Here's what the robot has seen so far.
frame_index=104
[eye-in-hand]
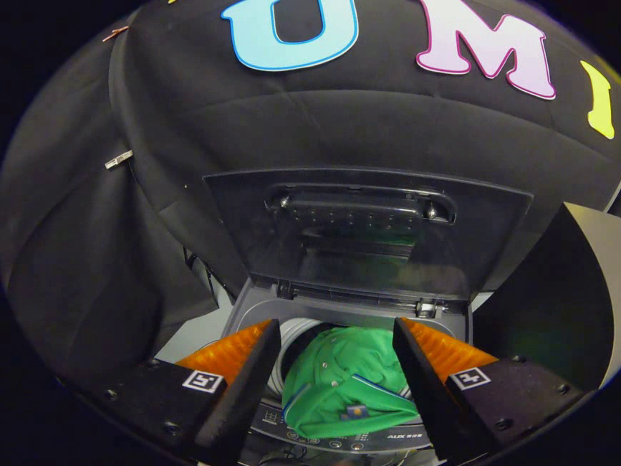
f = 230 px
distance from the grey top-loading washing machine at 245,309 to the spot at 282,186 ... 9.2 inches
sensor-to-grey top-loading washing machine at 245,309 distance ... 13.4 inches
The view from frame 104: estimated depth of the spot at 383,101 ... 15.6 inches
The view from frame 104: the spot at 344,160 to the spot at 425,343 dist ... 19.9 inches
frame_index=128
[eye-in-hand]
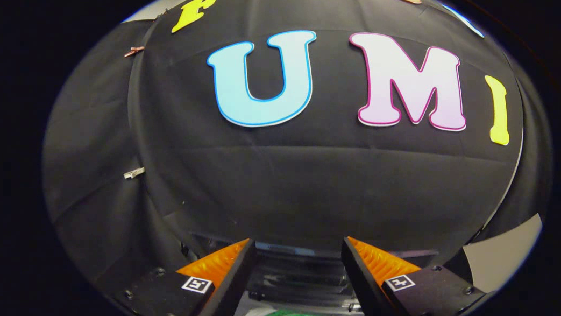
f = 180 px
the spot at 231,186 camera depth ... 23.1 inches
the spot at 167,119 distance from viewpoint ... 22.4 inches
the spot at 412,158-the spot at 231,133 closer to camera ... The spot at 412,158
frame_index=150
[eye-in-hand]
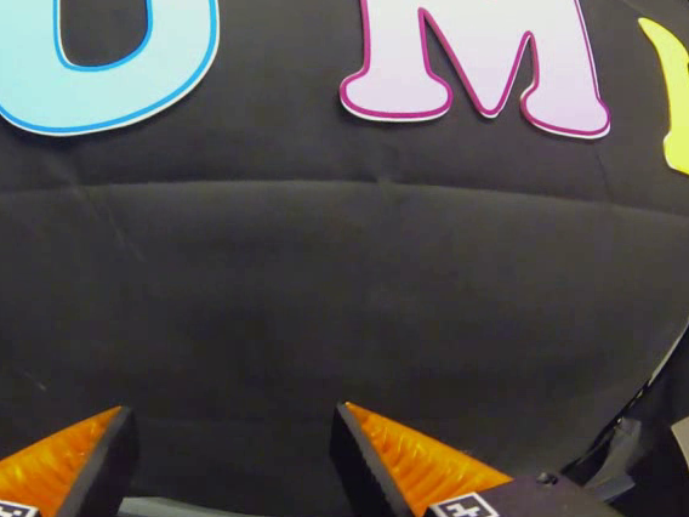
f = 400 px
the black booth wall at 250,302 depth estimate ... 16.9 inches
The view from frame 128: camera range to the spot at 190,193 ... 26.5 inches
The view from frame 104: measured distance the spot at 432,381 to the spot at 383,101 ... 20.2 inches
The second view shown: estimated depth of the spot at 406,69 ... 12.2 inches
